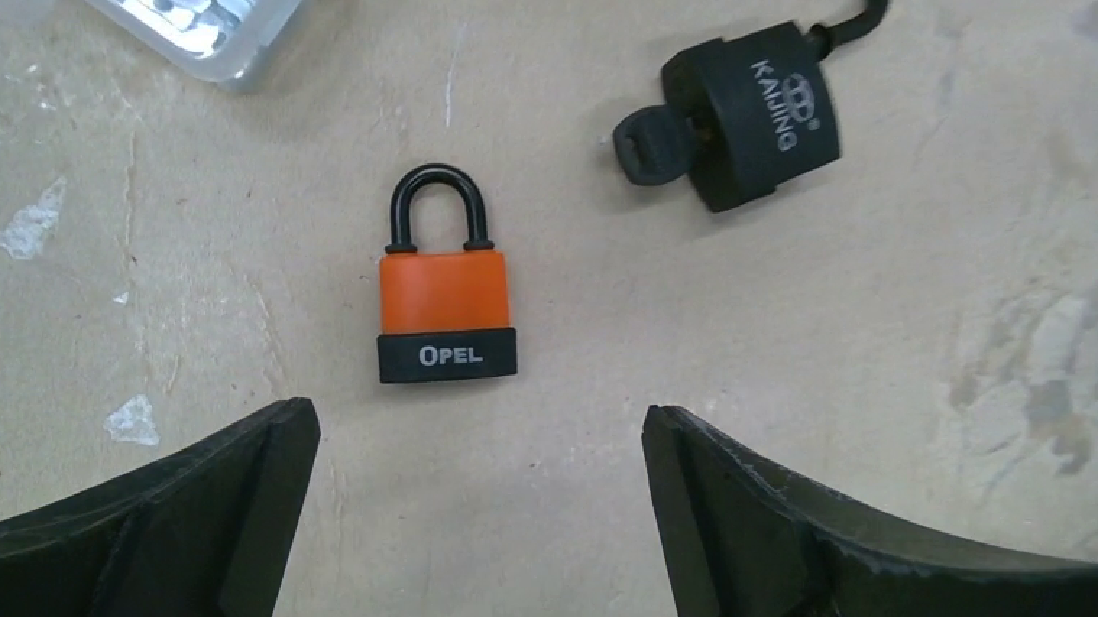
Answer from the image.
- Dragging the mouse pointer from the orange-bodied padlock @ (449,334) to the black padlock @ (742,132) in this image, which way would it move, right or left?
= right
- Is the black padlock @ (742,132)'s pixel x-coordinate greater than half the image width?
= yes
